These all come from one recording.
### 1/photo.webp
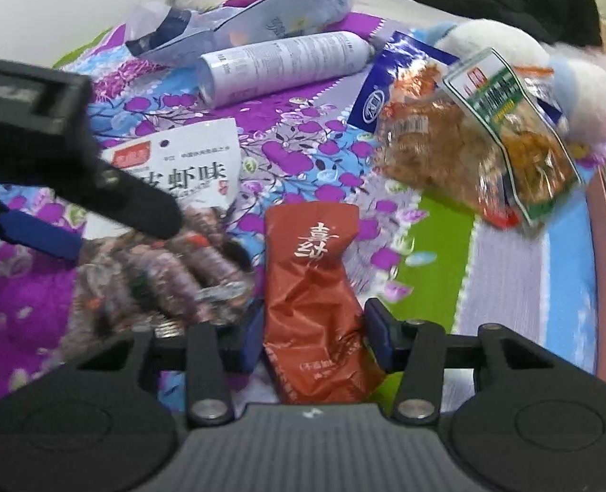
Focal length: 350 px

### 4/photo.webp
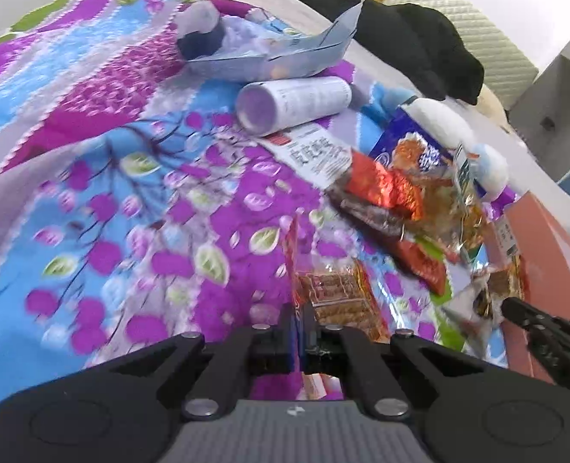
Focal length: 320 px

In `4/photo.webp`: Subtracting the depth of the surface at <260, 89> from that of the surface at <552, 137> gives 1334 millimetres.
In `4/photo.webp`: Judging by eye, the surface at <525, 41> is 1368 millimetres from the camera.
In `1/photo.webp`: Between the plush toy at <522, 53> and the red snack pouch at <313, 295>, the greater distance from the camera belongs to the plush toy.
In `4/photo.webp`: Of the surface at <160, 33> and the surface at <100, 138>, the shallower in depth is the surface at <100, 138>.
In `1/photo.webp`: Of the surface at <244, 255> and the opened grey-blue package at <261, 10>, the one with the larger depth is the opened grey-blue package at <261, 10>.
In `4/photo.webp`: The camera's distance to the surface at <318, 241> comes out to 267 millimetres.
